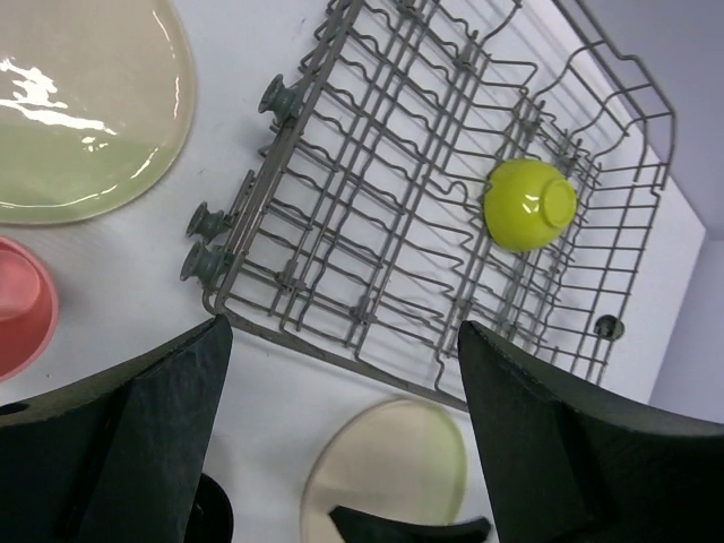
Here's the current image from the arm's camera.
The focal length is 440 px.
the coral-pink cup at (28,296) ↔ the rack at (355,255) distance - 25.4 cm
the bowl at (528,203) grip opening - 10.2 cm
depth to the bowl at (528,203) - 47.1 cm
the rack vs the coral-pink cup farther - The rack
